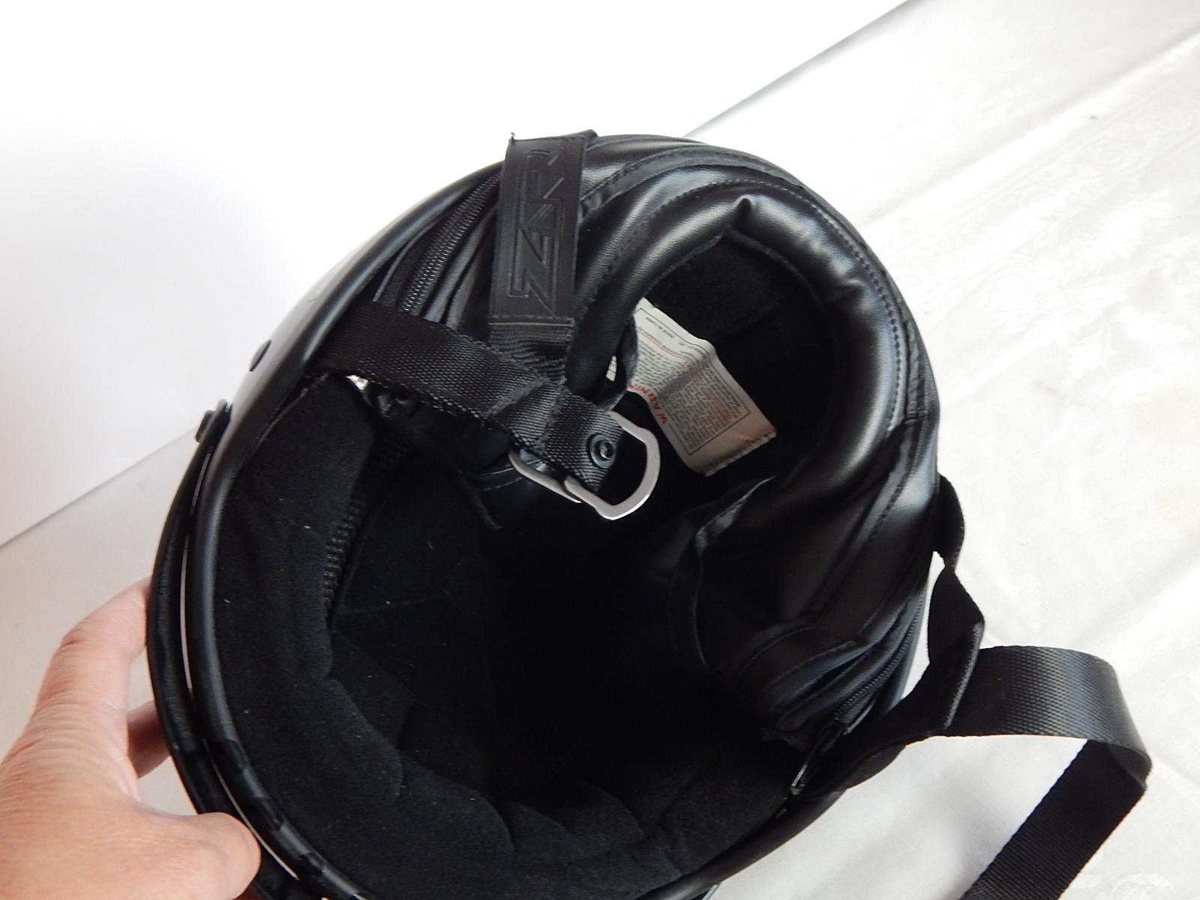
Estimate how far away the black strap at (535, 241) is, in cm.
40.2
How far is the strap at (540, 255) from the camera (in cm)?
40.2
